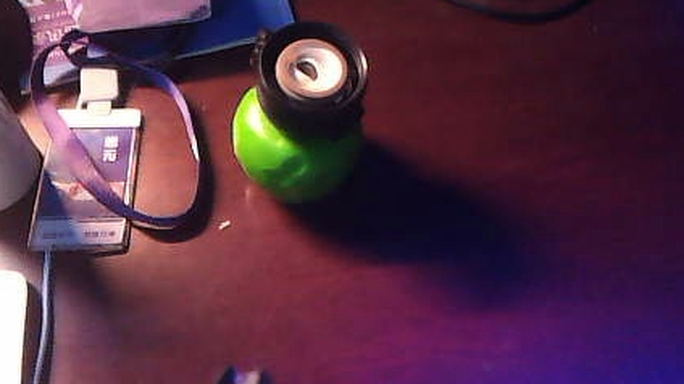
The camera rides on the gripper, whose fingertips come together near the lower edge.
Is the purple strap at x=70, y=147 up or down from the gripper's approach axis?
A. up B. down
B
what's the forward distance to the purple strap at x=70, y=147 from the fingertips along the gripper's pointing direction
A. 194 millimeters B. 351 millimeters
B
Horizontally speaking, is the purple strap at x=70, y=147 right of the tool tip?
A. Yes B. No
B
